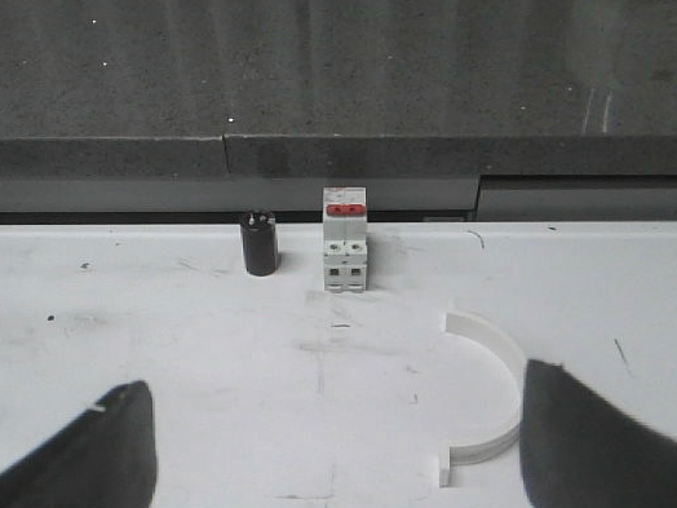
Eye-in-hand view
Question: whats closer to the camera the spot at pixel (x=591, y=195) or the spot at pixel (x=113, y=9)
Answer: the spot at pixel (x=591, y=195)

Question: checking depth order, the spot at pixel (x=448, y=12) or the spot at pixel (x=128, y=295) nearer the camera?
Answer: the spot at pixel (x=128, y=295)

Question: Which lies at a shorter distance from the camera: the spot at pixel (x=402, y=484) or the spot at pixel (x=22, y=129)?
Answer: the spot at pixel (x=402, y=484)

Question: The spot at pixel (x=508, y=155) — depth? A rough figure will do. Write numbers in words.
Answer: five hundred forty-six millimetres

